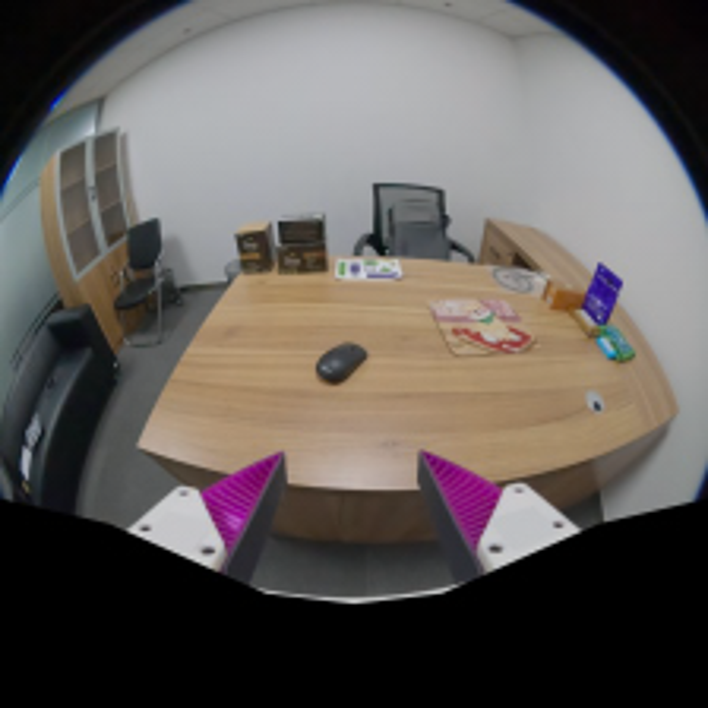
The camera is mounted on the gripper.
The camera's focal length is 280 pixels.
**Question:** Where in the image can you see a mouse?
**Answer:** (339, 361)

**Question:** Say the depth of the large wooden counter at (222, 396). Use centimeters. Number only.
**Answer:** 47

